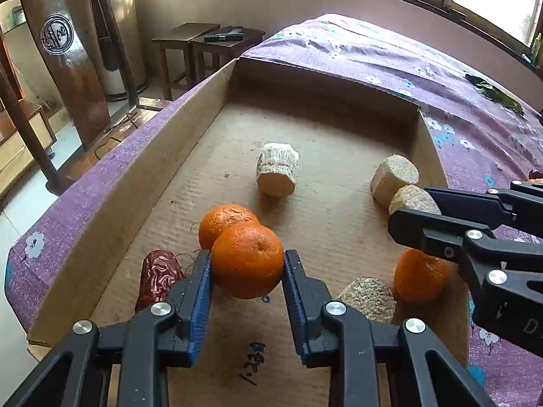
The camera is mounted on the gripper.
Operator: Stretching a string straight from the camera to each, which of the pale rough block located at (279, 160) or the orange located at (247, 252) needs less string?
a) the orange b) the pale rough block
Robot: a)
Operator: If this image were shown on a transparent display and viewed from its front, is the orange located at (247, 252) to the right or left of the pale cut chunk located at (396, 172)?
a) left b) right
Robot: a)
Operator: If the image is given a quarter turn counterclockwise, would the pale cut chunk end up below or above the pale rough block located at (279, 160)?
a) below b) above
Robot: b)
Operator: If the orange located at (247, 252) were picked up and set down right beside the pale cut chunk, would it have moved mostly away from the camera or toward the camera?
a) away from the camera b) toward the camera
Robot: a)
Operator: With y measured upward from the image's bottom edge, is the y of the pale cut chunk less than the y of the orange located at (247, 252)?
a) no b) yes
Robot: a)
